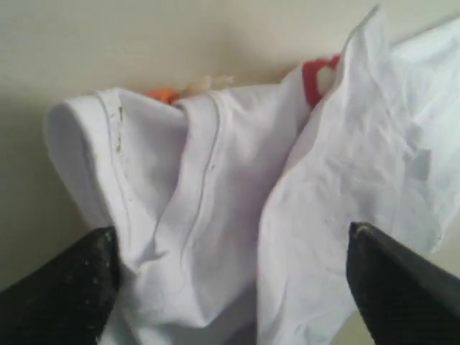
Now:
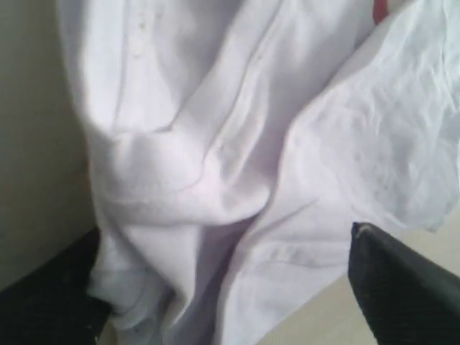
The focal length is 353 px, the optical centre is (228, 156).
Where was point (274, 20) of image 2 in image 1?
[217, 138]
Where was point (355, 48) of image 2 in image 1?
[298, 132]
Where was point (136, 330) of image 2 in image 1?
out of view
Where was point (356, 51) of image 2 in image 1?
[300, 134]
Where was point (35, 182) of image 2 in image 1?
hidden
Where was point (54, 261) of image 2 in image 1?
on the gripper
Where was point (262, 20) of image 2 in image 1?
[207, 141]
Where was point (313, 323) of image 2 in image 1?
out of view
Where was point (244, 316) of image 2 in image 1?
out of view
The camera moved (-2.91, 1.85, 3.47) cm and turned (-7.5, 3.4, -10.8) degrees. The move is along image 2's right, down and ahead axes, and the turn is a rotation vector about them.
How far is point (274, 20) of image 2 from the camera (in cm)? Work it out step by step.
Same point in image 1: (217, 138)
Lens distortion: small
Corrected for the turn = (217, 138) rotated by (7.5, -3.4, 10.8) degrees = (204, 87)
Parallax in x = 204 - 274 = -70 px
Pixels from centre = 204 - 228 = -24 px
Depth = (focal length * move right - pixels from centre * move ahead) / parallax = (353 * (-2.91) - (-24) * 3.47) / (-70) = (-1027.23 - (-83.28)) / (-70) = -943.95 / (-70) = 13.5 cm
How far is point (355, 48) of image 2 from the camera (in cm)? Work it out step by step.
Same point in image 1: (298, 132)
Lens distortion: small
Corrected for the turn = (298, 132) rotated by (7.5, -3.4, 10.8) degrees = (285, 97)
Parallax in x = 285 - 355 = -70 px
Pixels from centre = 285 - 228 = 57 px
Depth = (focal length * move right - pixels from centre * move ahead) / parallax = (353 * (-2.91) - 57 * 3.47) / (-70) = (-1027.23 - 197.79) / (-70) = -1225.02 / (-70) = 17.5 cm
